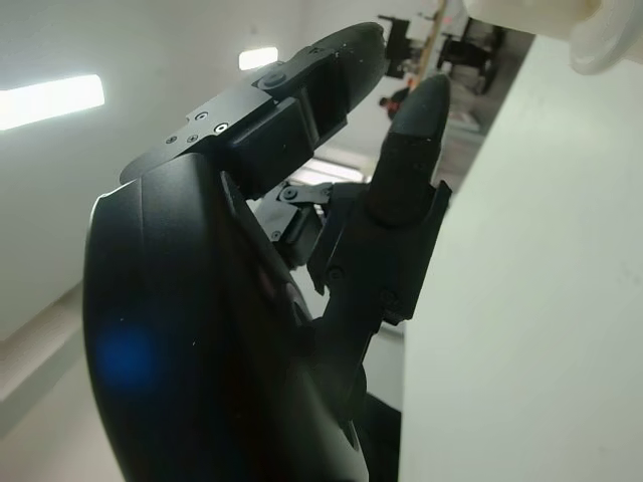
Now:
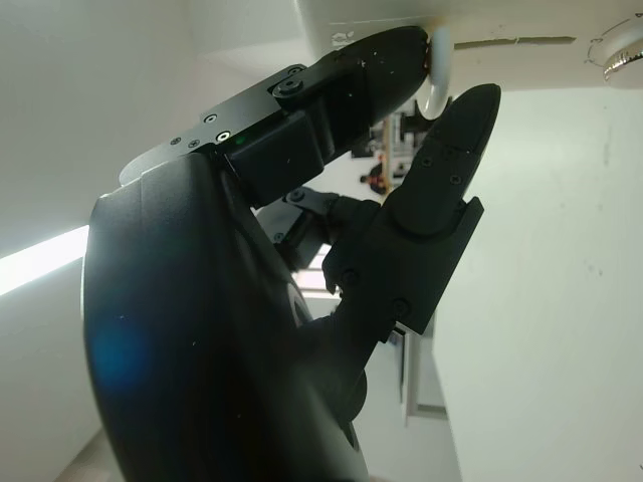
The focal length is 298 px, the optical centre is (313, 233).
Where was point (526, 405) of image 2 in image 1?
[495, 365]
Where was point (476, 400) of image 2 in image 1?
[441, 344]
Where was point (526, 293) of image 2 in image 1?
[540, 275]
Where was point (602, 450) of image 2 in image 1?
[564, 426]
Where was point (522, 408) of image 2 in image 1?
[490, 365]
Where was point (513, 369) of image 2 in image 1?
[494, 332]
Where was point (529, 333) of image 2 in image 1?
[526, 310]
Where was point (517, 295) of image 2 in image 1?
[528, 273]
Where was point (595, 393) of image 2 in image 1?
[577, 380]
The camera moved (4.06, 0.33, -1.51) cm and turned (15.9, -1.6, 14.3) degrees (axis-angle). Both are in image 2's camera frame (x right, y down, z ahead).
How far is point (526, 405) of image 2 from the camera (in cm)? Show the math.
Match in image 1: (495, 365)
Lens distortion: small
Without the rotation = (495, 365) rotated by (-15.9, 1.6, -14.3) degrees = (581, 420)
Parallax in x = 581 - 526 = 55 px
Pixels from centre = 581 - 313 = 268 px
Depth = (focal length × move right - pixels from centre × move ahead) / parallax = (298 × 4.06 - 268 × (-1.51)) / 55 = (1209.88 - (-404.68)) / 55 = 1614.56 / 55 = 29.4 cm
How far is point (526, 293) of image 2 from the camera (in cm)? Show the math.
Match in image 1: (540, 275)
Lens distortion: small
Without the rotation = (540, 275) rotated by (-15.9, 1.6, -14.3) degrees = (581, 301)
Parallax in x = 581 - 526 = 55 px
Pixels from centre = 581 - 313 = 268 px
Depth = (focal length × move right - pixels from centre × move ahead) / parallax = (298 × 4.06 - 268 × (-1.51)) / 55 = (1209.88 - (-404.68)) / 55 = 1614.56 / 55 = 29.4 cm
